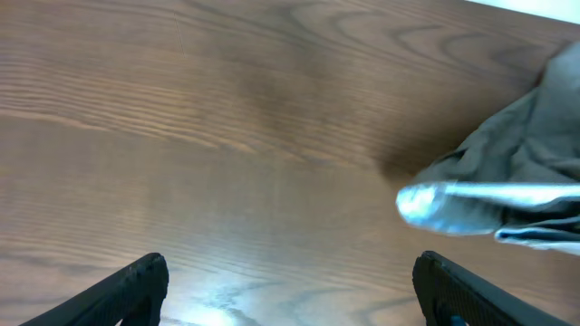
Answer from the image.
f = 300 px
How far back from the lens is the surface at (516, 266)?
Answer: 472 mm
How far does the surface at (500, 132) lie from the point of view of this shot?
Answer: 498 mm
What's the straight distance from the surface at (259, 39) over to the surface at (488, 98)?
Answer: 415 mm
camera to the surface at (203, 15) distance pls
Answer: 483 mm
